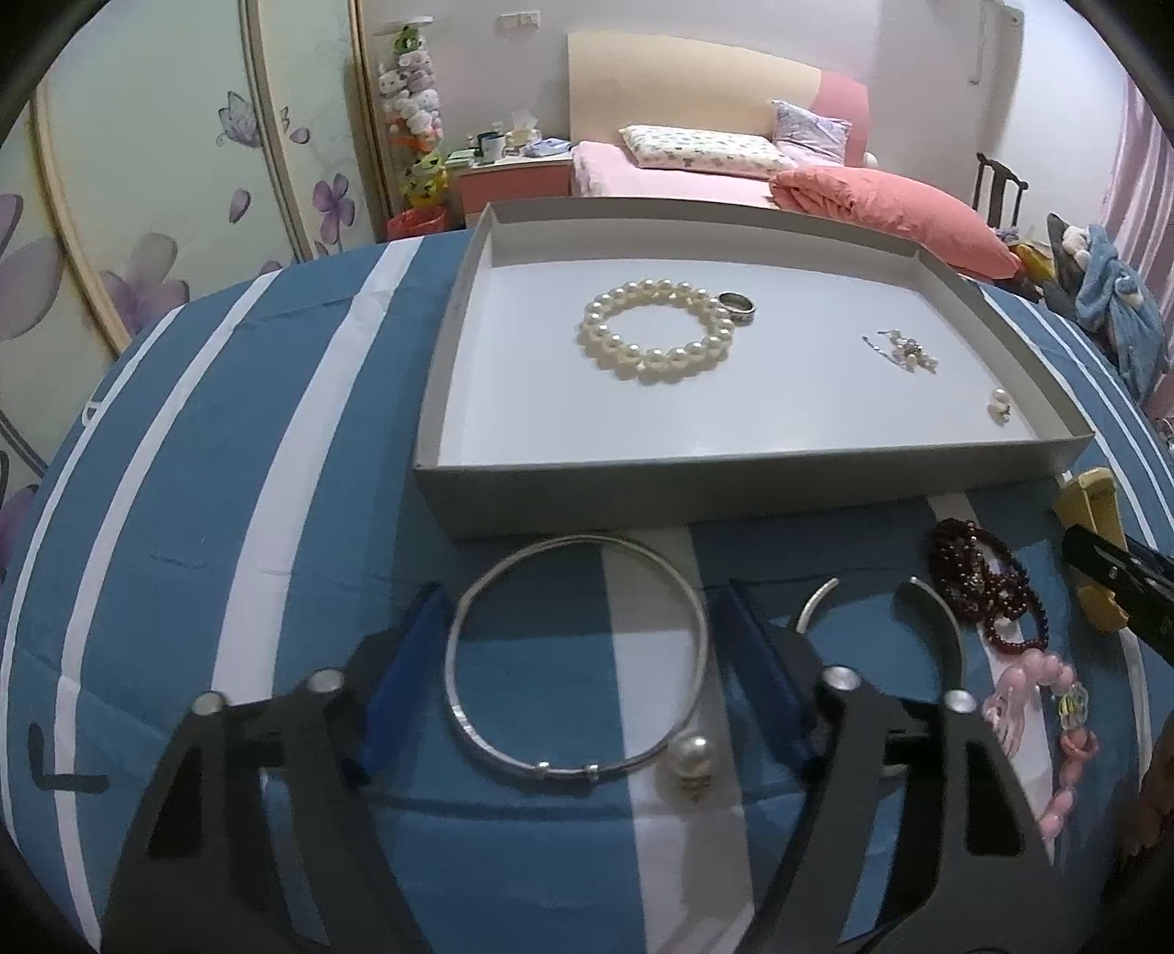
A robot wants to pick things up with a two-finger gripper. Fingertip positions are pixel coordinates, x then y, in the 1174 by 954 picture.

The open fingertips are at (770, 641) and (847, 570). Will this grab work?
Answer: Yes

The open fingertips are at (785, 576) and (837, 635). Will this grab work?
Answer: Yes

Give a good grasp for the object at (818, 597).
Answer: [[781, 574], [841, 633]]

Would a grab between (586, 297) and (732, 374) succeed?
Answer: Yes

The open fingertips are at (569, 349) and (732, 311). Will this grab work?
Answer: No

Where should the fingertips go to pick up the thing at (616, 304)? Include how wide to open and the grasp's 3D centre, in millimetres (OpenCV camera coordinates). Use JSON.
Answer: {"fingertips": [[582, 296], [745, 366]], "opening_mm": 88, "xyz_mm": [33, -69, 197]}

